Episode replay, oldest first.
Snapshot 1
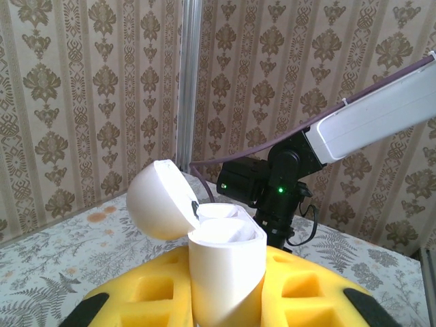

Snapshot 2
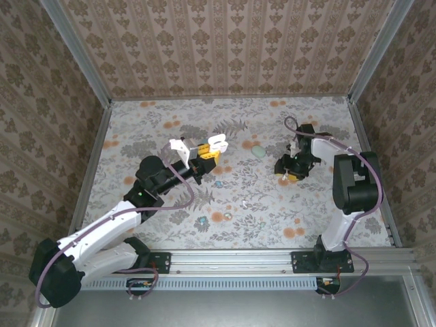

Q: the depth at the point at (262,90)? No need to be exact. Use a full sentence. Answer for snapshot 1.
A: The camera sees the point at (262,90) at a depth of 0.74 metres.
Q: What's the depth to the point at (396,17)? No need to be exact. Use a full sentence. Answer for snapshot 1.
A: In camera coordinates, the point at (396,17) has a depth of 0.55 metres.
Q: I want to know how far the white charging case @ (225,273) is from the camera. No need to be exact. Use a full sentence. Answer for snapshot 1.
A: Relative to the camera, the white charging case @ (225,273) sits at a depth of 0.07 metres.
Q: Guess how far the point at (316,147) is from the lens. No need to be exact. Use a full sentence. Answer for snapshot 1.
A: Seen from the camera, the point at (316,147) lies at a depth of 0.34 metres.
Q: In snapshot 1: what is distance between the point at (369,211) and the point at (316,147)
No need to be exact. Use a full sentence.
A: The vector from the point at (369,211) to the point at (316,147) has a length of 0.45 metres.
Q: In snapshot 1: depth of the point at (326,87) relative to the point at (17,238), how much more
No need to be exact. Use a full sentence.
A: Seen from the camera, the point at (326,87) lies further off than the point at (17,238) by about 0.11 metres.
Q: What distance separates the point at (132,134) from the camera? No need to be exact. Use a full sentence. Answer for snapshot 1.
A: The estimated depth of the point at (132,134) from the camera is 0.75 metres.
